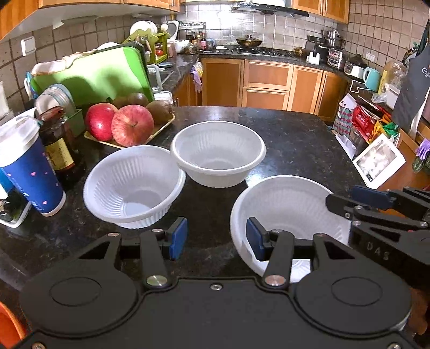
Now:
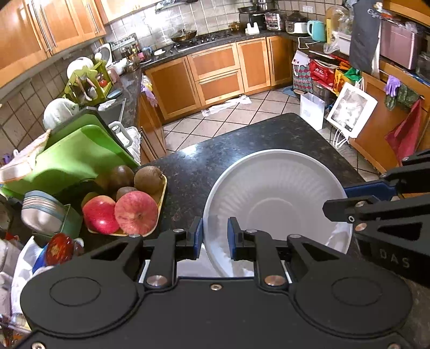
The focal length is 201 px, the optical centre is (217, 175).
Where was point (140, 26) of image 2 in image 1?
[212, 17]
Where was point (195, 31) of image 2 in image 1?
[260, 41]
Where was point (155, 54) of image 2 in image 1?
[217, 48]
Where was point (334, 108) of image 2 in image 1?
[362, 154]
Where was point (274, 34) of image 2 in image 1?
[332, 71]
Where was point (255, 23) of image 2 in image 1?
[318, 54]
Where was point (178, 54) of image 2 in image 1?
[237, 55]
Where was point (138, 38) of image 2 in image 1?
[206, 28]
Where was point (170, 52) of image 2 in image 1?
[230, 51]
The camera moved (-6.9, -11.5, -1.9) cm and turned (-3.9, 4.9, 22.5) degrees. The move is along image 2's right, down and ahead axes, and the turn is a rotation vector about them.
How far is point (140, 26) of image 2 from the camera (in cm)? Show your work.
In image 1: (212, 17)
Lens distortion: too large to triangulate
Depth by eye: about 203.2 cm
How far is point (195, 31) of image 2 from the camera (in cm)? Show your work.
In image 1: (260, 41)
Lens distortion: too large to triangulate
Depth by eye: about 205.0 cm
